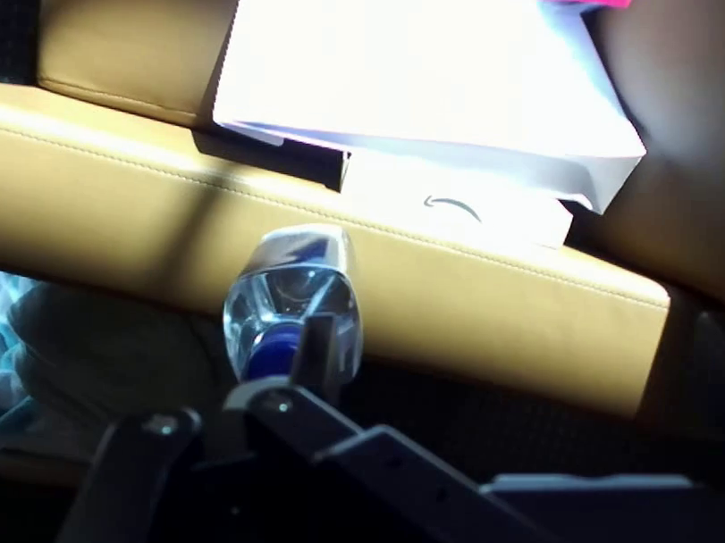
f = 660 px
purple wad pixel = Not in this picture.
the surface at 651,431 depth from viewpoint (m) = 0.467
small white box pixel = 456,210
